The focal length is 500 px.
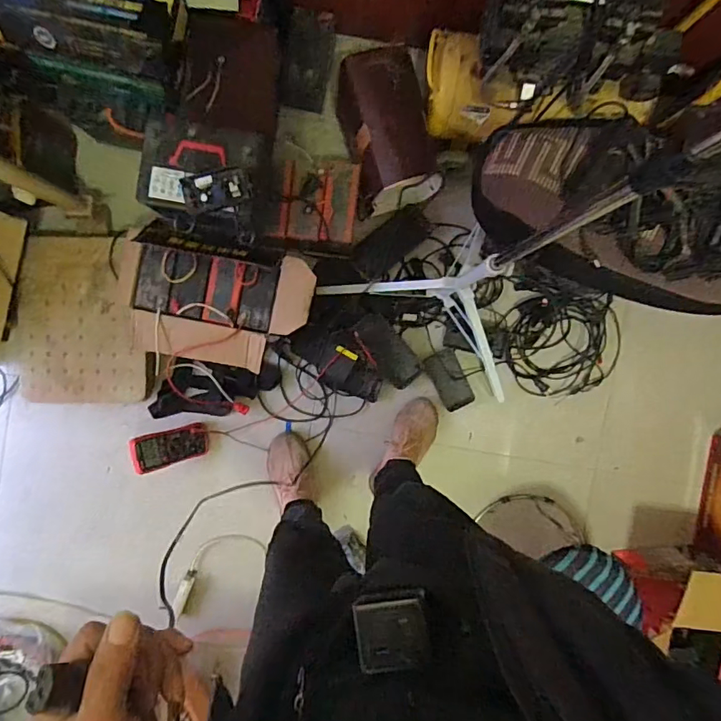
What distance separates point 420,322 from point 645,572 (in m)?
0.92

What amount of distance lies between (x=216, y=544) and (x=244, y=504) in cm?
12.8

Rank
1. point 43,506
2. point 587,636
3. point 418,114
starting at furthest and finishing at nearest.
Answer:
point 43,506 > point 418,114 > point 587,636

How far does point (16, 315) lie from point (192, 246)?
530 mm

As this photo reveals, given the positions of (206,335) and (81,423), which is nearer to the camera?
(206,335)

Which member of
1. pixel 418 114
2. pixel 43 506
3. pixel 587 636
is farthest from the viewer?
pixel 43 506

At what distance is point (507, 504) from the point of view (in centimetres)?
134.6

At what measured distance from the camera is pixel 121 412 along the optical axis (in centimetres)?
128.9

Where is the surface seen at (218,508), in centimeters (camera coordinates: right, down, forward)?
(-39.0, 40.5, 135.2)

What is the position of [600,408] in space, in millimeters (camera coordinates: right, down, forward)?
(655, 130, 1354)

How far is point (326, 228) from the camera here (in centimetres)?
114.1

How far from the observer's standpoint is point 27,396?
4.089ft

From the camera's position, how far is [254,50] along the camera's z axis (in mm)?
1116

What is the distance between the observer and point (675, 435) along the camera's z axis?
1.35 m

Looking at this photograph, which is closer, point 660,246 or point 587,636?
point 587,636

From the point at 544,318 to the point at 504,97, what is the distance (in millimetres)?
545

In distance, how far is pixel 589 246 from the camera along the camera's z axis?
979 mm

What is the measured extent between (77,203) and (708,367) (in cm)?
162.0

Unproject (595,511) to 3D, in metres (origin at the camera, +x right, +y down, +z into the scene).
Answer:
(0.646, 0.414, 1.360)

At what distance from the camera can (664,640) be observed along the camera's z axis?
1070 millimetres

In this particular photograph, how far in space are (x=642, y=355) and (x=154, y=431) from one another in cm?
131.3

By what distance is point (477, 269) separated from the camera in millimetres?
1077
